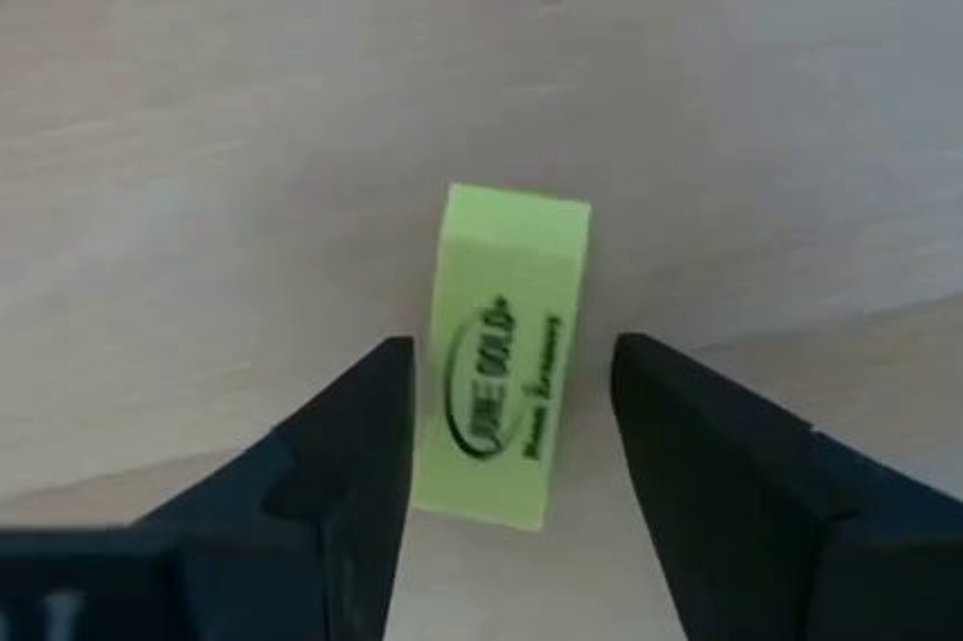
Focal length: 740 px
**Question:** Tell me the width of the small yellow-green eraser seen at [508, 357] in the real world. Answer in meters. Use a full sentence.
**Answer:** A gripper closing on the small yellow-green eraser seen at [508, 357] needs an opening of about 0.019 meters.

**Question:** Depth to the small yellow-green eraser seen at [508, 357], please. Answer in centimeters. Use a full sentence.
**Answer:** From the viewpoint of this photo, the small yellow-green eraser seen at [508, 357] is 10.3 centimeters away.

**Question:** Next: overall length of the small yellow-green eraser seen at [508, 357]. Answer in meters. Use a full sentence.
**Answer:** The physical length of the small yellow-green eraser seen at [508, 357] comes to roughly 0.049 meters.

